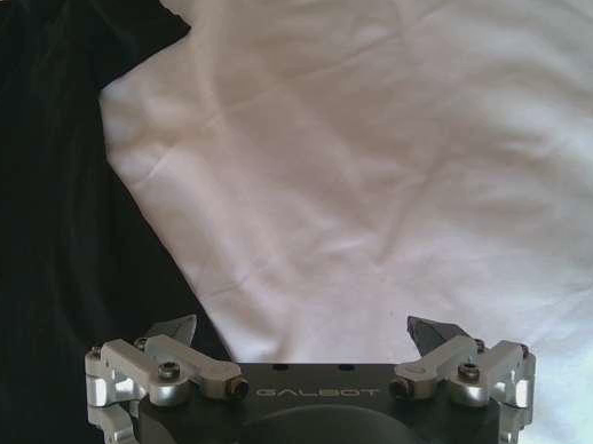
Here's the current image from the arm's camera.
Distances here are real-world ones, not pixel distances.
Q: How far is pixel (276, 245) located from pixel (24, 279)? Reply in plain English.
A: A string stretched from pixel (276, 245) to pixel (24, 279) would measure 19 cm.
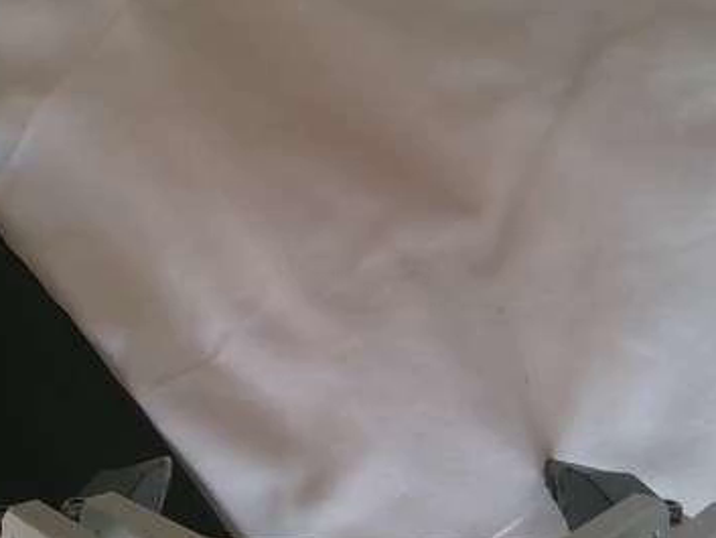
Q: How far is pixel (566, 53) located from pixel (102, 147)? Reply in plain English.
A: A string stretched from pixel (566, 53) to pixel (102, 147) would measure 16 cm.
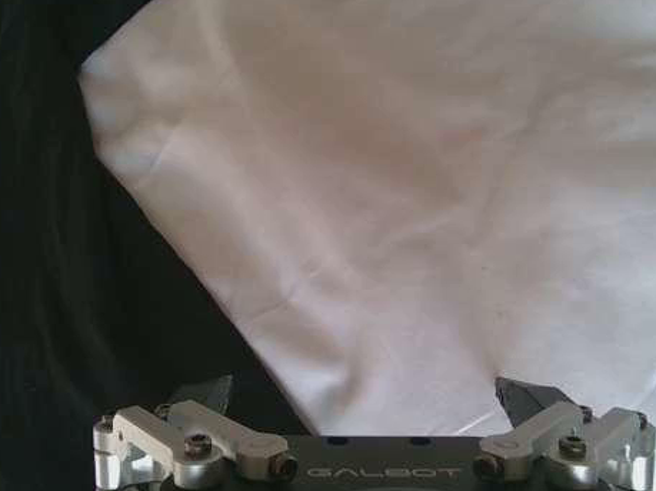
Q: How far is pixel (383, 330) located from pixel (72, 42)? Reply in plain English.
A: A string stretched from pixel (383, 330) to pixel (72, 42) would measure 31 cm.
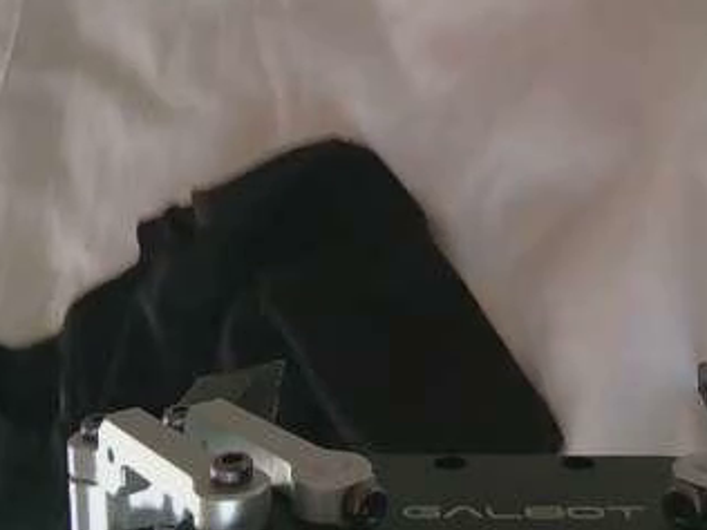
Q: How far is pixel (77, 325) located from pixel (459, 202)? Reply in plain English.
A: A string stretched from pixel (77, 325) to pixel (459, 202) would measure 26 cm.
